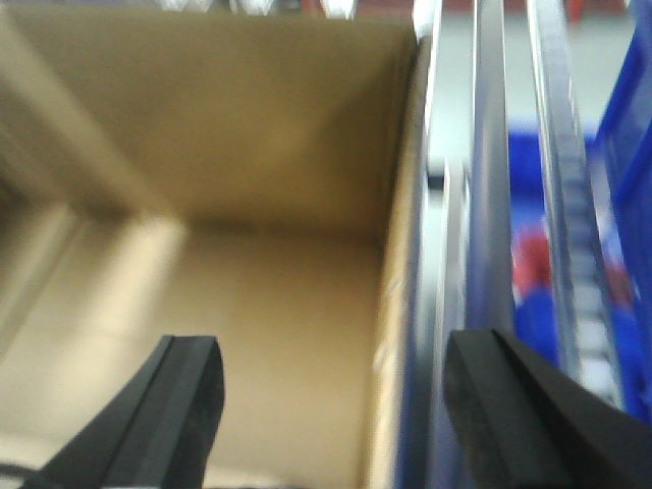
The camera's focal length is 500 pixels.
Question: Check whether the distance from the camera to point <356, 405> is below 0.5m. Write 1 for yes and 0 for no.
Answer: 1

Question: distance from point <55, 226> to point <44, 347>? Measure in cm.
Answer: 12.6cm

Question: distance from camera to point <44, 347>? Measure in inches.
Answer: 16.4in

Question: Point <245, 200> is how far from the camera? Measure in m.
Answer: 0.453m

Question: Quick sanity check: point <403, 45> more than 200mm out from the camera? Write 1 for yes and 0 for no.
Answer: 1

